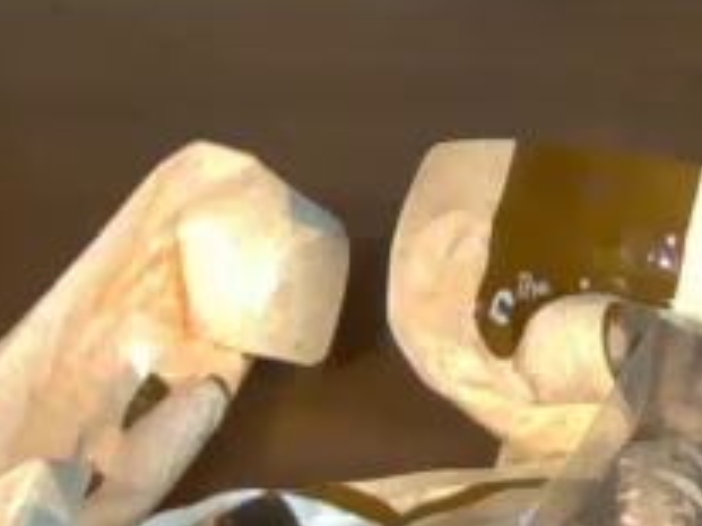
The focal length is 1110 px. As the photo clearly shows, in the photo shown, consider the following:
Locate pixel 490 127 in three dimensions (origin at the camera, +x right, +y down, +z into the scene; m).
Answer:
(0.059, -0.057, 0.460)

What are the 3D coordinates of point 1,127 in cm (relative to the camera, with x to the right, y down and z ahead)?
(-15.5, -6.2, 54.4)

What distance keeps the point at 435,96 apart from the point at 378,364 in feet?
0.556

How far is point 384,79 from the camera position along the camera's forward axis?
51.1cm

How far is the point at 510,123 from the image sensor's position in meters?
0.457

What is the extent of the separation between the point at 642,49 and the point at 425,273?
0.228 metres

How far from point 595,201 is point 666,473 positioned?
96 millimetres

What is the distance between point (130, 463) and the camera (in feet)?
1.047

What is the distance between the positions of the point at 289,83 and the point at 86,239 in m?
0.126

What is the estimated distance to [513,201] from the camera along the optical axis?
0.313m

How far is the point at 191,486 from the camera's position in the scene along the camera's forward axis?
0.334 meters

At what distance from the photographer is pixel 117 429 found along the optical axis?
0.332 meters

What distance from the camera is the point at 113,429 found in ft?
1.086

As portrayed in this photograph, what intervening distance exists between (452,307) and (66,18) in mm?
398

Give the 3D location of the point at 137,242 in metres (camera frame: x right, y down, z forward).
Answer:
(-0.063, -0.006, 0.360)

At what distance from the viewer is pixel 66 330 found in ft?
1.104

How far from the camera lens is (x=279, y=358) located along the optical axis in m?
0.351
